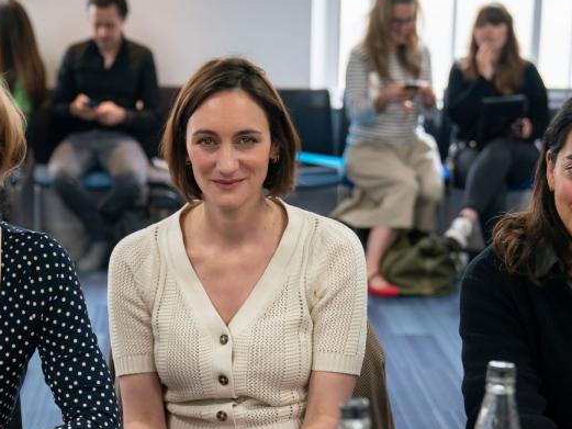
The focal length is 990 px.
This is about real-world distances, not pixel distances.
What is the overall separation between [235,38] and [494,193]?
168cm

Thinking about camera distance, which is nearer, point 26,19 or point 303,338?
point 303,338

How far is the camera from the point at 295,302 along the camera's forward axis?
6.30 ft

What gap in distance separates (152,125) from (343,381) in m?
3.52

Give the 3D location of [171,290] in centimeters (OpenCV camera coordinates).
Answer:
(-22, 15, 192)

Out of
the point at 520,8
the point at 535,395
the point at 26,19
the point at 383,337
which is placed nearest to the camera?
the point at 535,395

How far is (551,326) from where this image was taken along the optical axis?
1.79 meters

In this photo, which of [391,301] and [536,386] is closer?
[536,386]

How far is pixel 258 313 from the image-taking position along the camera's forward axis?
1894 mm

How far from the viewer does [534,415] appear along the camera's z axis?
167cm

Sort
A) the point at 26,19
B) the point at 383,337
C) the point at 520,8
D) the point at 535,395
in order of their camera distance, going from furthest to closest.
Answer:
the point at 520,8, the point at 26,19, the point at 383,337, the point at 535,395

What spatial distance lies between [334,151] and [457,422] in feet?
7.86

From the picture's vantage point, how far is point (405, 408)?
3513mm

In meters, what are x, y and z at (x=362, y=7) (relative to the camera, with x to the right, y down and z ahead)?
(0.46, -1.25, 6.03)

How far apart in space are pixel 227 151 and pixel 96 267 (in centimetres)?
341

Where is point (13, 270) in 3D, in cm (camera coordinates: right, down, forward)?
(-46, 9, 165)

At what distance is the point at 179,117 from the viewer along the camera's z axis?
199 cm

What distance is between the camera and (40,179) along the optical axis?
515 cm

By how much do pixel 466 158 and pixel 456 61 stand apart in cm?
50

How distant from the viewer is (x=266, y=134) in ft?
6.47

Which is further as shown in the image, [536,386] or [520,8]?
[520,8]

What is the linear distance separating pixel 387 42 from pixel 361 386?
322 cm

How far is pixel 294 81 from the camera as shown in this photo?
563 centimetres
